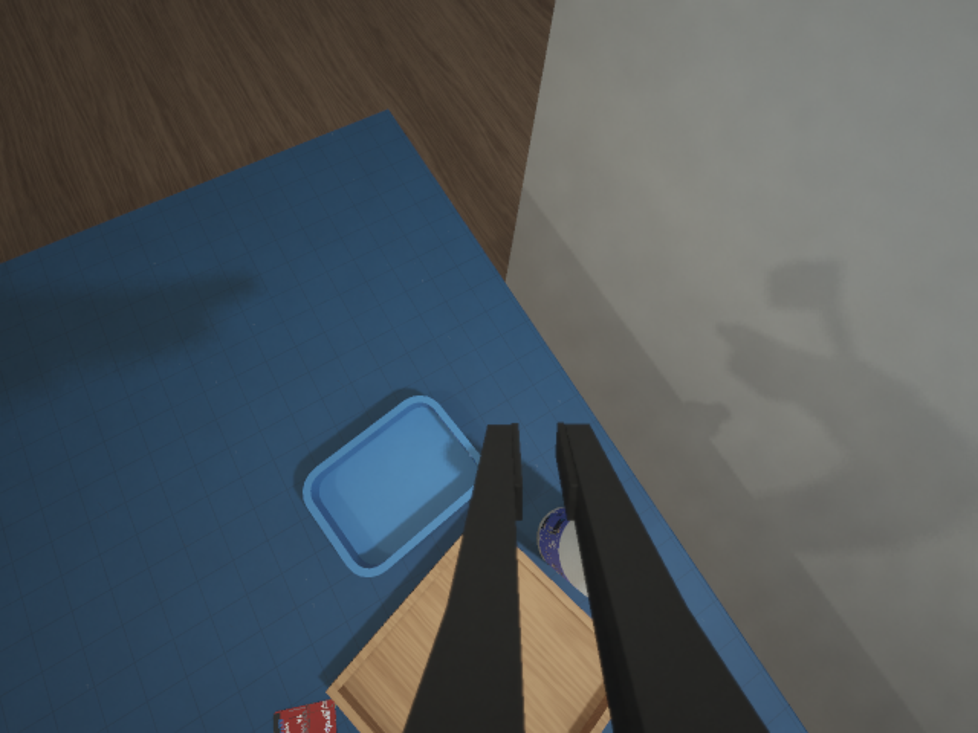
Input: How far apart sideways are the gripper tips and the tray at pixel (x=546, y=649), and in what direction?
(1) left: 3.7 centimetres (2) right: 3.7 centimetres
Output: (2)
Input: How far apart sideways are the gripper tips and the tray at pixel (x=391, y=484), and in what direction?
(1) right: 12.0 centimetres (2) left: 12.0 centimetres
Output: (2)
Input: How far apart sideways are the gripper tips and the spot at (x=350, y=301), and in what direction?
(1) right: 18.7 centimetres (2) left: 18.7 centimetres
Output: (2)
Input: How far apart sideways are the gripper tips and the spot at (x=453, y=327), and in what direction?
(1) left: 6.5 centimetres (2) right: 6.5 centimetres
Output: (1)
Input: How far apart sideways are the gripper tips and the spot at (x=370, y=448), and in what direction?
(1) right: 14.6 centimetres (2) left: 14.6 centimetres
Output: (2)
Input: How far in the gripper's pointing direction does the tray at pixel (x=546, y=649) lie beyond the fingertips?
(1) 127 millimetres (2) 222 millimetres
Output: (1)
